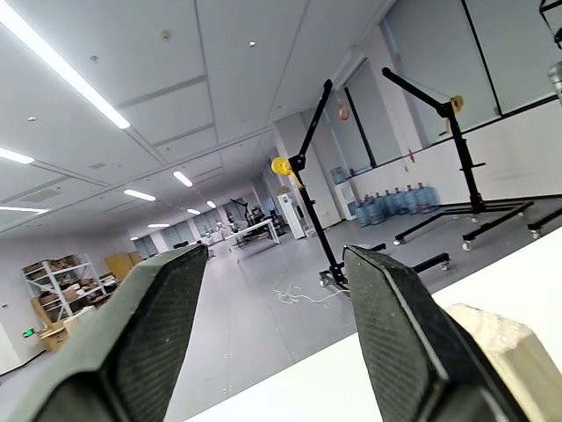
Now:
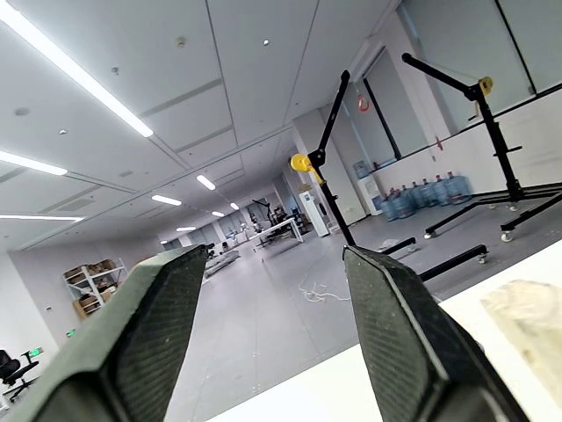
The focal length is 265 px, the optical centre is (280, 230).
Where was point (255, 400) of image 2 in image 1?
[231, 400]
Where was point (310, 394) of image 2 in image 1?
[285, 393]
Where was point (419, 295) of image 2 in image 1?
on the gripper
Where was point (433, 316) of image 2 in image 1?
on the gripper
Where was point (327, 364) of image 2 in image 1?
[302, 365]
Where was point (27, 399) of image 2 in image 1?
on the gripper
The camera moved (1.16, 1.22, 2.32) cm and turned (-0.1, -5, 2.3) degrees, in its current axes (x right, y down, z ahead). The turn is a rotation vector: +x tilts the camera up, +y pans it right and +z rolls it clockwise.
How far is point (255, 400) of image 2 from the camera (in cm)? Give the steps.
In image 1: (231, 400)
Lens distortion: small
Corrected for the turn = (231, 400) rotated by (0.1, 5, -2.3) degrees = (261, 399)
Shift in x = 261 − 255 = 6 px, too small to triangulate
Depth by eye ≈ 48.0 cm
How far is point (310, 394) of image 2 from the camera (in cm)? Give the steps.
In image 1: (285, 393)
Lens distortion: small
Corrected for the turn = (285, 393) rotated by (0.1, 5, -2.3) degrees = (315, 393)
Shift in x = 315 − 310 = 5 px, too small to triangulate
Depth by eye ≈ 43.3 cm
